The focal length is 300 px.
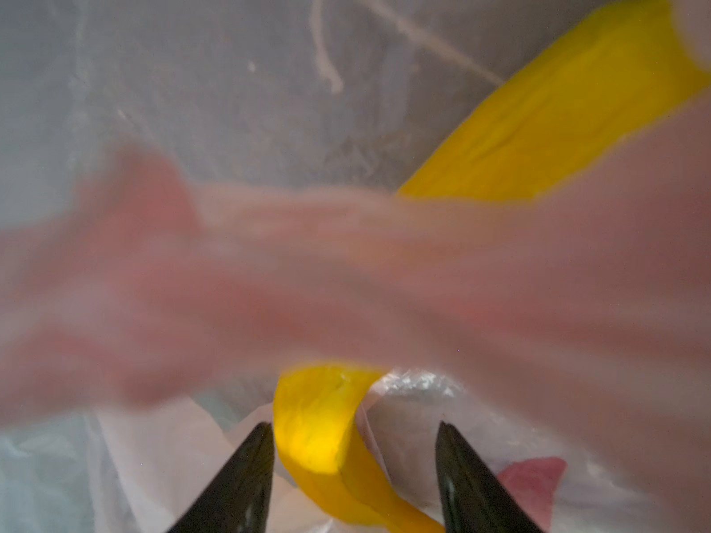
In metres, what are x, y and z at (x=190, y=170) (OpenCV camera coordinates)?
(-0.058, -0.031, 0.104)

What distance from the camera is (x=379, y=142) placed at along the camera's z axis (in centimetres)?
8.2

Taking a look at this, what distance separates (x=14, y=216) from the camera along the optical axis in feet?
0.488

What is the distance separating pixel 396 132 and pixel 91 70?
0.103m

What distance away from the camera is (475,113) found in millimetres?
72

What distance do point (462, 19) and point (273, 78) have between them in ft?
0.162

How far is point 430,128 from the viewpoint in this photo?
77mm

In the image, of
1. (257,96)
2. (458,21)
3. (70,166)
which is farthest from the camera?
(70,166)

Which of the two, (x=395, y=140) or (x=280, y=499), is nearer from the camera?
(x=395, y=140)

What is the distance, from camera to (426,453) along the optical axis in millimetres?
135

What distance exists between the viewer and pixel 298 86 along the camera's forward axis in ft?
0.268

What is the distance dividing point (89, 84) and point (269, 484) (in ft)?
0.446

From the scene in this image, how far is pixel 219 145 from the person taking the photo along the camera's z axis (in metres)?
0.097

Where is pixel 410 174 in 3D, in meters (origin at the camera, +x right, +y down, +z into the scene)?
(0.015, -0.024, 0.083)

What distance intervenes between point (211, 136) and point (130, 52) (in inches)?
1.25

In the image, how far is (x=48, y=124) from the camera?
0.373ft

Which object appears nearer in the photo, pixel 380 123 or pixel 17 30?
pixel 380 123
